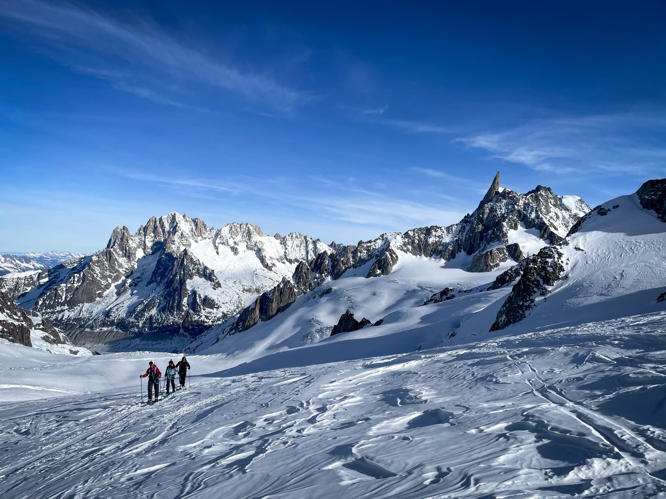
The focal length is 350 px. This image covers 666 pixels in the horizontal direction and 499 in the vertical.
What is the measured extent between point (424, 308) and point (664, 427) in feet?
187

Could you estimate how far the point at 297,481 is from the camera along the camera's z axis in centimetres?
570

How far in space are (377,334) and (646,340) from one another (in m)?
41.0

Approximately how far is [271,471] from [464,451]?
338cm

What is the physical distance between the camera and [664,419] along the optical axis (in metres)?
5.97

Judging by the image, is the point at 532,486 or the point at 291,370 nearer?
the point at 532,486

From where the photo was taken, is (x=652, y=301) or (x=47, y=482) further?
(x=652, y=301)

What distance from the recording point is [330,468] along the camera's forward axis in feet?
19.5

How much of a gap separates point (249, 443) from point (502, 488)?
5631mm

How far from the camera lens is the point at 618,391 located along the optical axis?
24.6 ft

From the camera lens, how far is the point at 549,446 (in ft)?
18.4

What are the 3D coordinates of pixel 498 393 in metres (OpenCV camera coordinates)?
(4.29, 3.72, 9.09)

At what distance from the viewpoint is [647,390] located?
280 inches

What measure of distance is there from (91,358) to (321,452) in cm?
6461

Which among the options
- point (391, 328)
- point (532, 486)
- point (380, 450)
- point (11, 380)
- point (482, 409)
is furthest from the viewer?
point (391, 328)

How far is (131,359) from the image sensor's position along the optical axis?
198 ft

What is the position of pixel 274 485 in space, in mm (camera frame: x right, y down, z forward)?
(-951, 3862, 5762)

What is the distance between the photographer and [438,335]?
45.9 metres

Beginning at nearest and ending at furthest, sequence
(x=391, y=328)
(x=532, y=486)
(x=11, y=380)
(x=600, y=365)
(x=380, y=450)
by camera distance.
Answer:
1. (x=532, y=486)
2. (x=380, y=450)
3. (x=600, y=365)
4. (x=11, y=380)
5. (x=391, y=328)

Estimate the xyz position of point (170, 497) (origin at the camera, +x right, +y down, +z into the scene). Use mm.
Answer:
(-2782, 4234, 6016)

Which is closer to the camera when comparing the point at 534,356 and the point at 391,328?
the point at 534,356

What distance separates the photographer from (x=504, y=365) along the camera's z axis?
1244 cm

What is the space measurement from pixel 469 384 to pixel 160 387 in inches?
958
